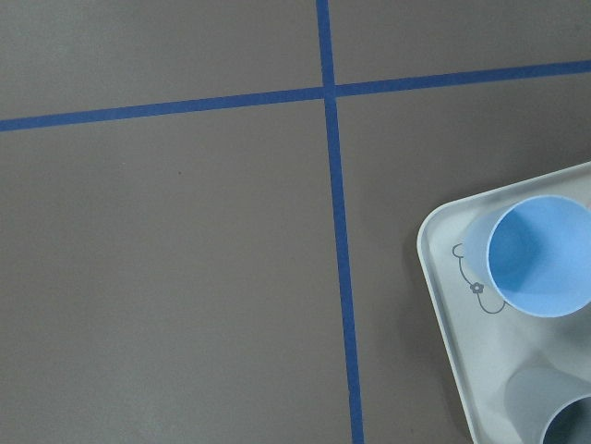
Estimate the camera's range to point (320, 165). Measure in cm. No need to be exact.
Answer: around 36 cm
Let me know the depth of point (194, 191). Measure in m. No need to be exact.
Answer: around 0.36 m
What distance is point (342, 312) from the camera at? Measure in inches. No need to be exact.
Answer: around 14 in
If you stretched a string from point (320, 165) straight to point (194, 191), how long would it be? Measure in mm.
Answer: around 109 mm
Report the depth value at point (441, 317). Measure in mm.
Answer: around 345 mm
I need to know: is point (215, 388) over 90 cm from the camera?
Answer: nope
